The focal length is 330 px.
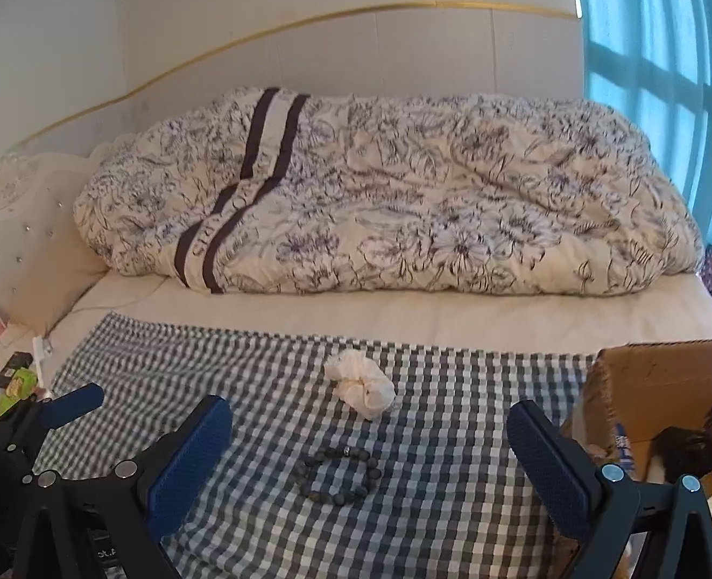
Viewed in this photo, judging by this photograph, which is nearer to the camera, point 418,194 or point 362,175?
point 418,194

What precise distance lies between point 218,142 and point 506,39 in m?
0.98

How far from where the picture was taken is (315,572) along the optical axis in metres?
0.21

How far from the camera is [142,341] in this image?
51.5 centimetres

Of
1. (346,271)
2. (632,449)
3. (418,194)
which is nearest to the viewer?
(632,449)

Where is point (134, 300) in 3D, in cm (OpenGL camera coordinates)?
(-52.4, -2.1, -66.0)

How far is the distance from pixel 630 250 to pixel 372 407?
429 millimetres

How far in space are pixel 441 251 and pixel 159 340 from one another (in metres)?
0.50

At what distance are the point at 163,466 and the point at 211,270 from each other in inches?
23.60

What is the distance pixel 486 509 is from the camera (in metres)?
0.23

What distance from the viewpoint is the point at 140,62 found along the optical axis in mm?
1127

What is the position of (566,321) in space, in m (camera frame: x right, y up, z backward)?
(0.296, -0.042, -0.400)

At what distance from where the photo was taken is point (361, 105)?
0.87 meters

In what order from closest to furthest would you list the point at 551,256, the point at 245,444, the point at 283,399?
the point at 245,444 → the point at 283,399 → the point at 551,256

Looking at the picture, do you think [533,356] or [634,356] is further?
[533,356]

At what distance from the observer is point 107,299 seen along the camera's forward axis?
2.249 ft

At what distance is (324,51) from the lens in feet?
3.24

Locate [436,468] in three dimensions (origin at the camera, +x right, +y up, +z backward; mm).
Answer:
(77, -174, -285)

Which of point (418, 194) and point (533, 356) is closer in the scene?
point (533, 356)

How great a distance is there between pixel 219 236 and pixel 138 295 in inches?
10.61

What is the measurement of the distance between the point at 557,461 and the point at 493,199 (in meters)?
0.54

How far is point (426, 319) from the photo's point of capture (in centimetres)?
46.4

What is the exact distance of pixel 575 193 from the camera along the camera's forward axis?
47.2 centimetres
